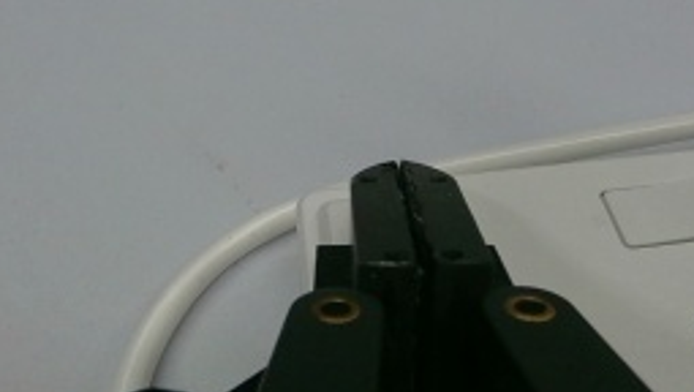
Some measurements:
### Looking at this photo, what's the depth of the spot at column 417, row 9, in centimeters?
19.7 cm from the camera.

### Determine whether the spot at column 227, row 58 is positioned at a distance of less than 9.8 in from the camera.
Yes

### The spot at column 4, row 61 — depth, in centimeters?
Approximately 18.5 cm.

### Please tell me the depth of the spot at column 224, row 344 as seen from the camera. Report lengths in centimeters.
It's 12.9 cm away.

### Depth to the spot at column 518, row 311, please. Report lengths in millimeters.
Estimated at 71 mm.

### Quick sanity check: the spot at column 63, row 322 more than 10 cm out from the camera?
Yes

